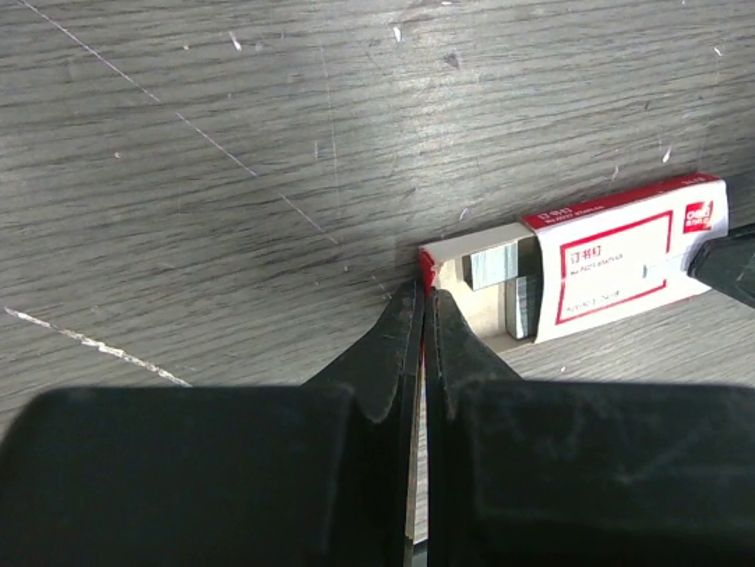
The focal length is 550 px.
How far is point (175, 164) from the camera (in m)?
0.115
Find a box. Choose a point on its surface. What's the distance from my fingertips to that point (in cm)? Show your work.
Where the fingertips would meet: pixel (420, 296), depth ≈ 14.9 cm
Box: pixel (560, 273), depth ≈ 15.1 cm
Ahead = object depth - fingertip depth = 15.1 - 14.9 = 0.2 cm
Right of the fingertips ≈ 3.8 cm
Down from the fingertips ≈ -0.6 cm
Distance = √(ahead² + right² + down²) = √(0.2² + 3.8² + (-0.6)²) = 3.9 cm
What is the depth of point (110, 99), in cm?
10.6
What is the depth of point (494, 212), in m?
0.152
